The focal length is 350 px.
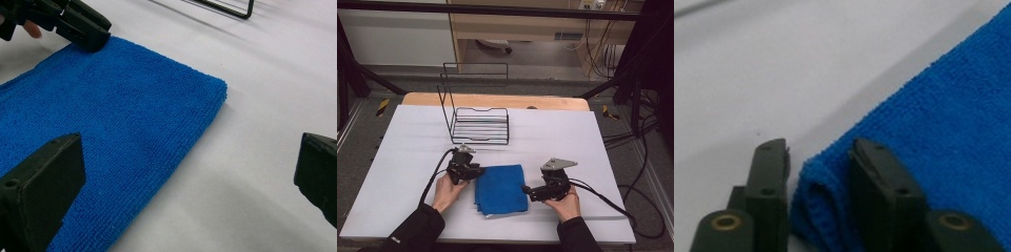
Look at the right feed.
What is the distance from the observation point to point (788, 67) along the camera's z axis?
13.4cm

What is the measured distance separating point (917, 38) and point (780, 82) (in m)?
0.069

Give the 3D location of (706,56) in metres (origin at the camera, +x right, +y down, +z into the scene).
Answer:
(-0.050, -0.026, 0.125)

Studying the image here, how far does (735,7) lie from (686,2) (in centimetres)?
2.0

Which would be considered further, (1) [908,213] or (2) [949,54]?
(2) [949,54]

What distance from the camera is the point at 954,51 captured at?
127 millimetres

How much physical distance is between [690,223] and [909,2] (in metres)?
0.139

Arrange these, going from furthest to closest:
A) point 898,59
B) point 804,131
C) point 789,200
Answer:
point 898,59 → point 804,131 → point 789,200

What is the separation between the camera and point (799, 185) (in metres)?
0.086

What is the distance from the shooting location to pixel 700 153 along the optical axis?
107mm

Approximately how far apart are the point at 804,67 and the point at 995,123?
69 mm

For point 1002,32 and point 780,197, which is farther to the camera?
point 1002,32

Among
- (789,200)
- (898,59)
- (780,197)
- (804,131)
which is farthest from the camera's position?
(898,59)

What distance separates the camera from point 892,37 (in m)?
0.160

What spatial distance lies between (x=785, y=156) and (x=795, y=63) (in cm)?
5.5

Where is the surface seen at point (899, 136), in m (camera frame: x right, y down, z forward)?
(0.016, 0.003, 0.103)

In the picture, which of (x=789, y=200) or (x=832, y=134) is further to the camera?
(x=832, y=134)

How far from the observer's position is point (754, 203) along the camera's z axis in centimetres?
7.0

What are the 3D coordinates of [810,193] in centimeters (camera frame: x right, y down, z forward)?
(-0.8, 1.7, 8.4)

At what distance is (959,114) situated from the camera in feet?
0.374

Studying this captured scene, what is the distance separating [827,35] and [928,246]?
0.340ft

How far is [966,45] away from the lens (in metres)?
0.131

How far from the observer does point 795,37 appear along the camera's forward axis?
0.142 metres
